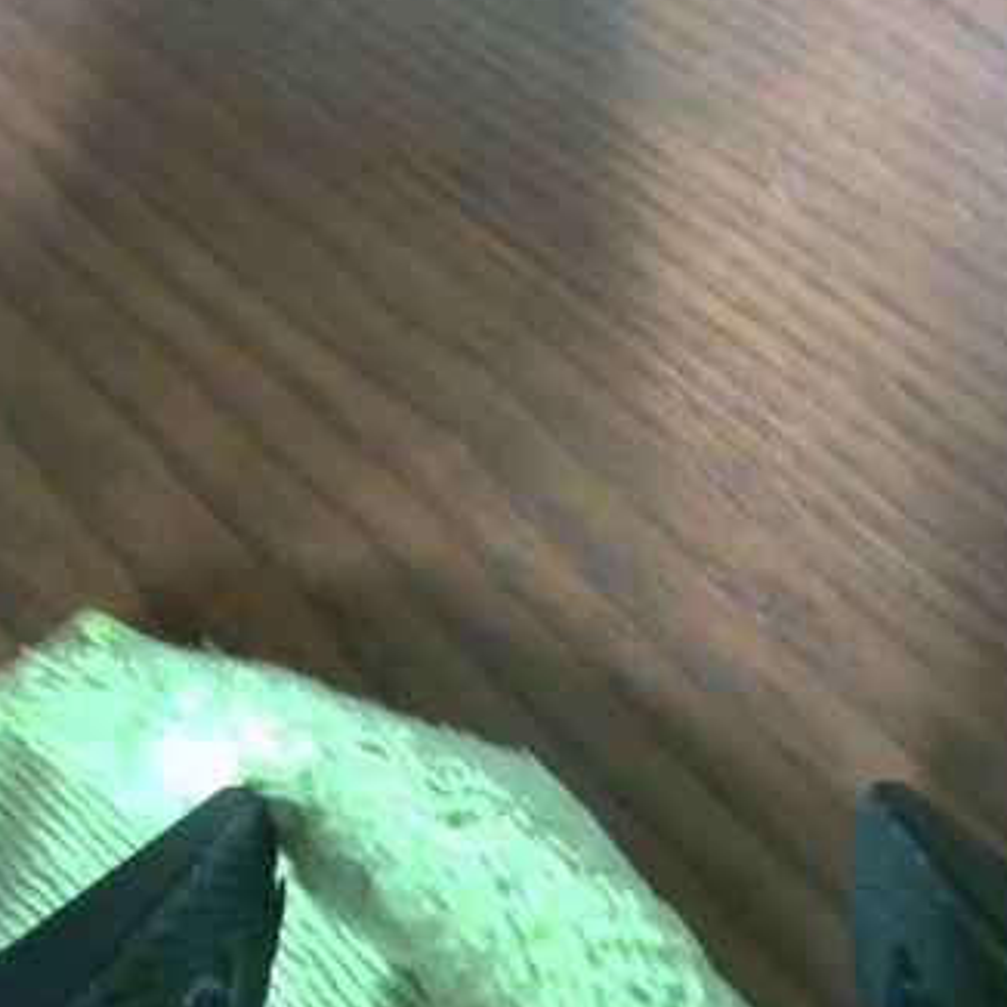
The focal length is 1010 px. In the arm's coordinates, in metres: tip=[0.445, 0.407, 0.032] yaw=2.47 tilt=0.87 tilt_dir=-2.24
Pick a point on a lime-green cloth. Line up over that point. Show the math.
Lime-green cloth: pixel (480, 949)
Going straight down, the gripper lands at: (548, 876)
Offset right in the image: about -0.008 m
Offset up in the image: about -0.006 m
Image right, in the arm's axes = (cos(yaw), sin(yaw)) = (cos(2.47), sin(2.47)) = (-0.783, 0.622)
Image up, in the arm's axes = (-sin(yaw), cos(yaw)) = (-0.622, -0.783)
Move = offset right * image right + offset up * image up = -0.008 * (-0.783, 0.622) + (-0.006) * (-0.622, -0.783) = (0.010, 0.000) m
Goal = tip + move = (0.445, 0.407) + (0.010, 0.000) = (0.455, 0.407) m
Distance to move = sqrt(0.010^2 + 0.000^2) = 0.010 m
Lined up already (within 0.02 m)? 0.010 < 0.02, so yes
